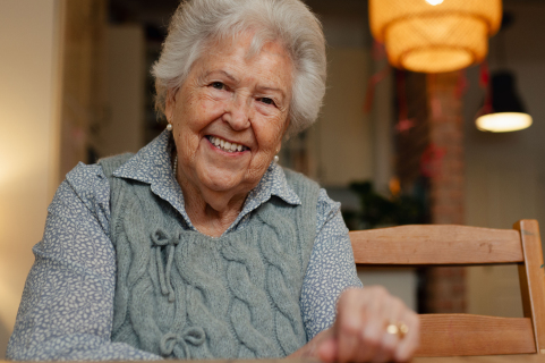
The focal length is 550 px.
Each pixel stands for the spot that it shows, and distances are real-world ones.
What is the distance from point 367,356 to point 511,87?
4230 mm

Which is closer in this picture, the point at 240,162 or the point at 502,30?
the point at 240,162

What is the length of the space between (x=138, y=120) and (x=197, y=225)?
123 inches

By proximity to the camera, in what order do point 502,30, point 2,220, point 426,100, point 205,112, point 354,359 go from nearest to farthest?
point 354,359, point 205,112, point 2,220, point 426,100, point 502,30

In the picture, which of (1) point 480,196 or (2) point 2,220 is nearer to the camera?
(2) point 2,220

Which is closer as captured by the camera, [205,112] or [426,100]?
[205,112]

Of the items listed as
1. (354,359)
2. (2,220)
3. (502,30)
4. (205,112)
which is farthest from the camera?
(502,30)

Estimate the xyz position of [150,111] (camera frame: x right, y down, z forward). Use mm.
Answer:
(-1117, -636, 5041)

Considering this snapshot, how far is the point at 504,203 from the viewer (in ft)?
17.5

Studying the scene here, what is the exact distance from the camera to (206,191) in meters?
1.13

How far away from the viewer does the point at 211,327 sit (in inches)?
38.6

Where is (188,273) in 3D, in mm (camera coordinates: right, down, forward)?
(-155, 170, 1023)

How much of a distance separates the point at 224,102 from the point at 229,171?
139 mm

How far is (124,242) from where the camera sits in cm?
102

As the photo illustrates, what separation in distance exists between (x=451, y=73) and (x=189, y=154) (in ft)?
10.4

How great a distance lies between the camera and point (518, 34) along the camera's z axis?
196 inches

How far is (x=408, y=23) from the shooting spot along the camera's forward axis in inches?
86.7

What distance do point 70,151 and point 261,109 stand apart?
7.30ft

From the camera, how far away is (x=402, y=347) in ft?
1.89

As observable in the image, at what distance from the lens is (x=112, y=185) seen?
109 cm

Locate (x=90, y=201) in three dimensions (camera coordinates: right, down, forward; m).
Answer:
(-0.34, 0.04, 1.03)

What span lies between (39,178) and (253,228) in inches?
77.0

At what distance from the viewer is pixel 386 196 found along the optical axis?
133 inches
